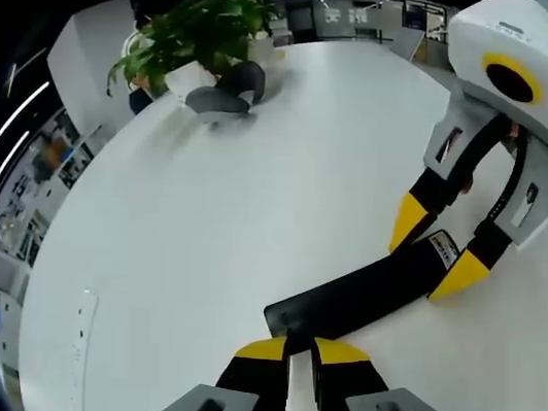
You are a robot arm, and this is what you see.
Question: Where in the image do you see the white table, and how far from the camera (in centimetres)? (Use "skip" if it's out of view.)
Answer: (273, 170), 24.6cm

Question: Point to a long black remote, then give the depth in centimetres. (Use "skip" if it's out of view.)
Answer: (364, 293), 11.5cm

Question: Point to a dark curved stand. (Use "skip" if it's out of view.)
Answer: (226, 94)

